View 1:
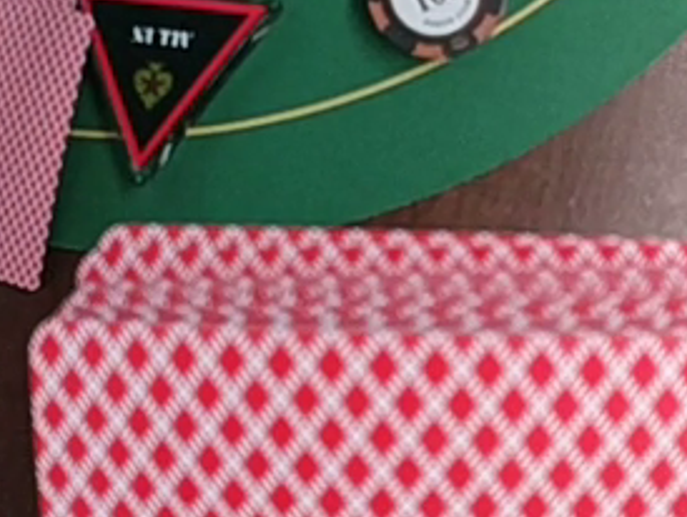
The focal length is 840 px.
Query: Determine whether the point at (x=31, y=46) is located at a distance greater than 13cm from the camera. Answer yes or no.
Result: Yes.
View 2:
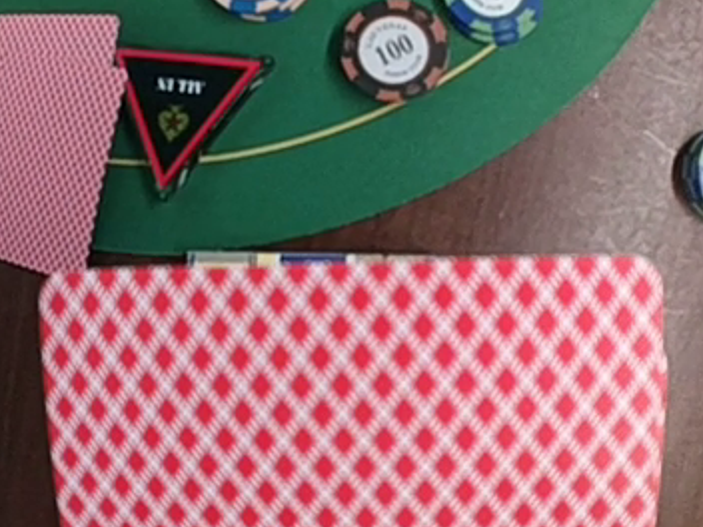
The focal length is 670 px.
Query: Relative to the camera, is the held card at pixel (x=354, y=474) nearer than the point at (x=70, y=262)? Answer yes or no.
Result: Yes.
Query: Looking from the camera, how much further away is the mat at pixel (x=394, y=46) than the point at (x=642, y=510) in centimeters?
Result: 18.2
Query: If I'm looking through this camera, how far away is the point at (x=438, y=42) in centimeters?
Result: 24.2
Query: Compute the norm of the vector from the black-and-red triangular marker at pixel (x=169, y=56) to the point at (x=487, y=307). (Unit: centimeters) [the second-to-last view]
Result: 19.7
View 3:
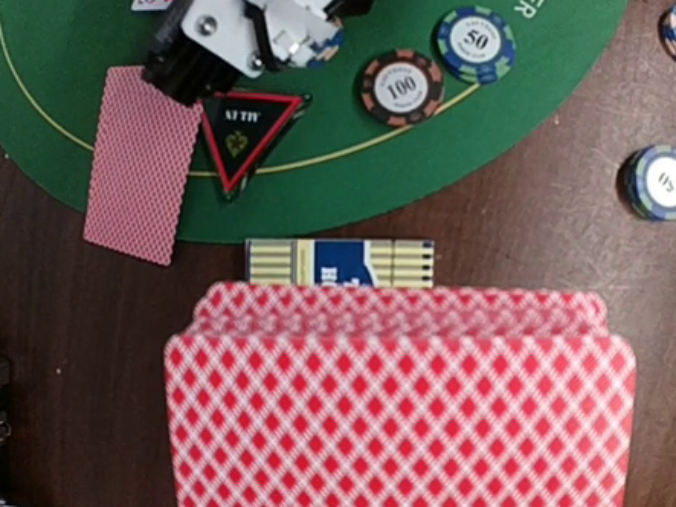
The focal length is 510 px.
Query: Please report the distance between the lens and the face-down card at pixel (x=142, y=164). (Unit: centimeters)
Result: 26.9
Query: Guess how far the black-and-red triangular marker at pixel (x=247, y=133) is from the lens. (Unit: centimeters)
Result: 25.6
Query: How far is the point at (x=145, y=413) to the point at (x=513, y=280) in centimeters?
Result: 22.1
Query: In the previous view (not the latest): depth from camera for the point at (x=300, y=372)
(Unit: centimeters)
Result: 6.2
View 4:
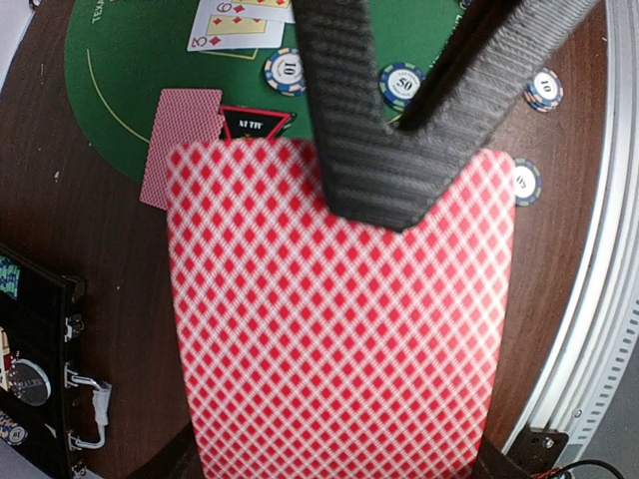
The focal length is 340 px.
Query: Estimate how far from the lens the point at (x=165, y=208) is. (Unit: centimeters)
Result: 26.3
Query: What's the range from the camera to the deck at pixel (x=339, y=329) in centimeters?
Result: 5.7
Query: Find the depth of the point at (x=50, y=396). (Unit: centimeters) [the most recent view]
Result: 27.5
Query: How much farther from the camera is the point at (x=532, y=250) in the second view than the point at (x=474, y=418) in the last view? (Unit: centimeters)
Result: 19.8
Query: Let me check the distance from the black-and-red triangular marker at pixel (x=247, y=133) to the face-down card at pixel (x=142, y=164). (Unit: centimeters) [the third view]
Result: 6.4
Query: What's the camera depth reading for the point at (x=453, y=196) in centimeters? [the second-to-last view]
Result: 25.6
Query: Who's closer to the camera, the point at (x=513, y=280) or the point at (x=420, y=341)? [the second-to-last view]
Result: point at (x=420, y=341)
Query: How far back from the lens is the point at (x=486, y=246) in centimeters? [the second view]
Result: 25.8
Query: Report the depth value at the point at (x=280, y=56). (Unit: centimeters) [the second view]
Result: 25.3
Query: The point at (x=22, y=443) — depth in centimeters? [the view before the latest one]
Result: 29.3
